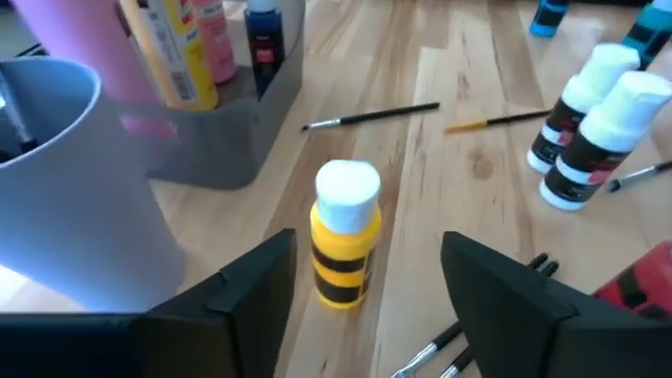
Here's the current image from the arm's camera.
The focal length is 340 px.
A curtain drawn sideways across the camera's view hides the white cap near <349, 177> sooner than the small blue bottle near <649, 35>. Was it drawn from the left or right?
left
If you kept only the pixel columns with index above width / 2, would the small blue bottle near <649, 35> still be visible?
yes
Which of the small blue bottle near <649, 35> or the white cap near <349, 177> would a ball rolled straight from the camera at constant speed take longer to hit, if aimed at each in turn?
the small blue bottle
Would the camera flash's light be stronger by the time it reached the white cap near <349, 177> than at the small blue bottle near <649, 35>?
yes
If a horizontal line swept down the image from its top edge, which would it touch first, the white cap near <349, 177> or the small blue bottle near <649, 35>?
the small blue bottle
